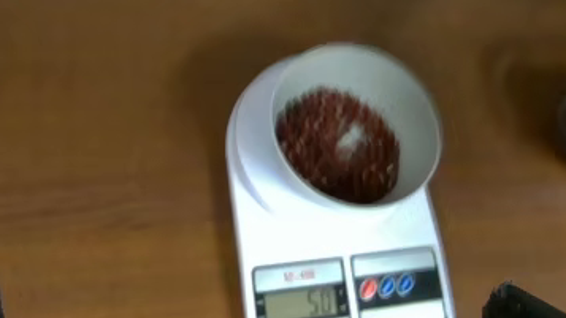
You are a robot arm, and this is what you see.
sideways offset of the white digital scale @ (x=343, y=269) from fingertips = right: 66 mm
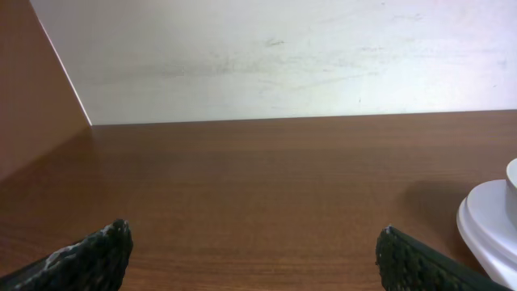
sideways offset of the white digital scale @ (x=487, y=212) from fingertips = right: 233 mm
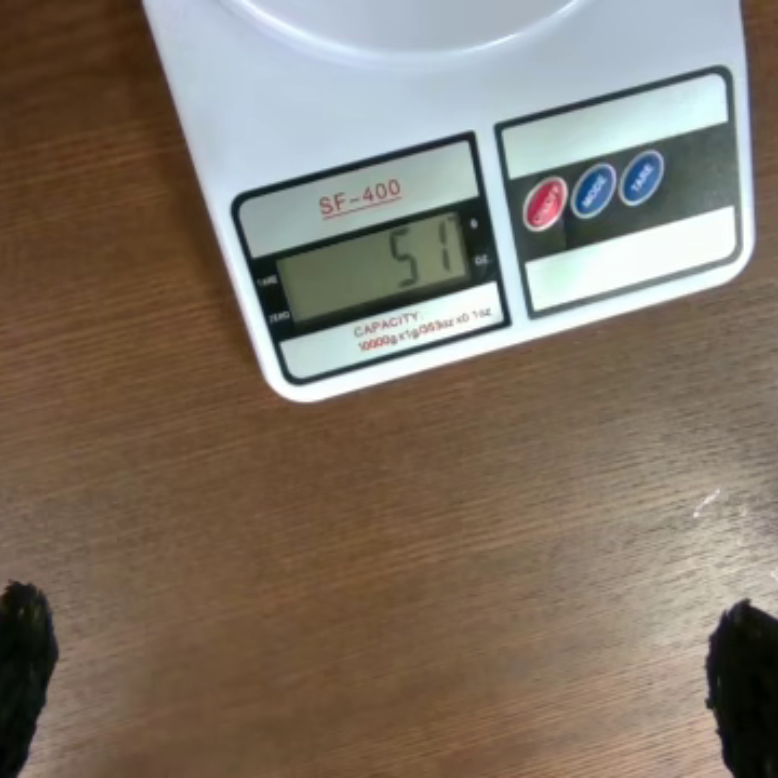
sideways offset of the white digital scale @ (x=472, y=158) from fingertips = right: 21 mm
